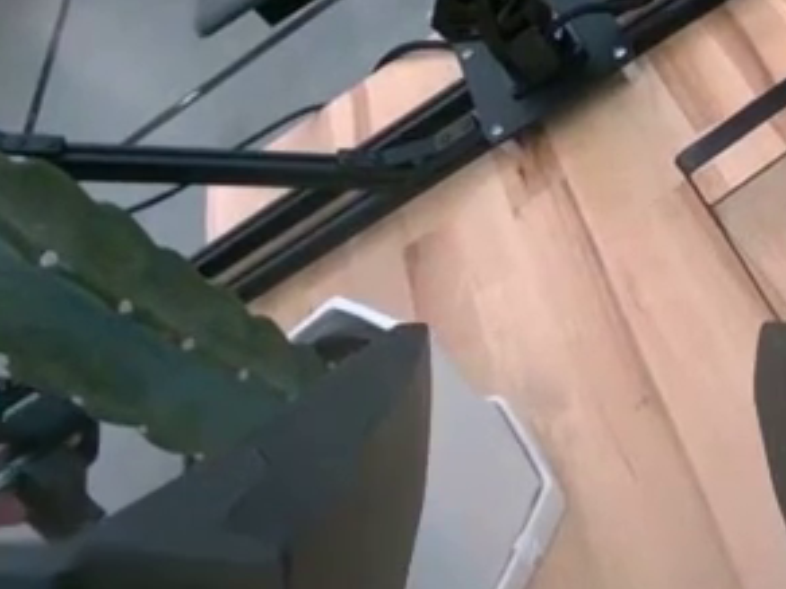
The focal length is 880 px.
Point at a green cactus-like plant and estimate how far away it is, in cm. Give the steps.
Pixel: (30, 272)
Edges: (6, 361), (103, 205)
Span in pixels = sqrt((103 - 6)^2 + (361 - 205)^2) = 184 px
Real span ≈ 6.0 cm
Distance = focal length * real span / span in pixels = 880 * 6.0 / 184 = 28.7 cm
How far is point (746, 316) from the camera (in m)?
0.493
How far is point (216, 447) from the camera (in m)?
0.350
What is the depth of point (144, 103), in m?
3.414
